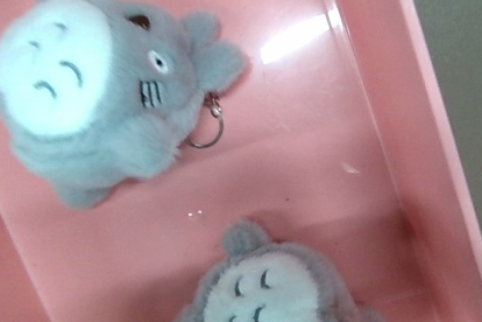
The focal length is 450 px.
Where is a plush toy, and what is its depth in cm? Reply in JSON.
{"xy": [101, 78], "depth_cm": 17.2}
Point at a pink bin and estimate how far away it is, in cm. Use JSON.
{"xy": [337, 154], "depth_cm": 24.3}
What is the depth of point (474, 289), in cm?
16.7
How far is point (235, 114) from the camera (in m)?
0.242
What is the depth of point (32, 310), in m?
0.260
